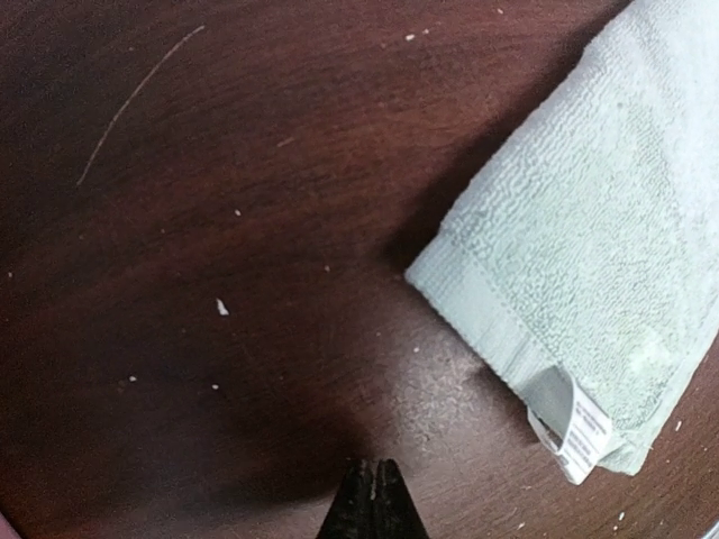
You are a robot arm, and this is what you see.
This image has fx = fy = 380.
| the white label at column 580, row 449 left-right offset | Right by 0.055 m. |
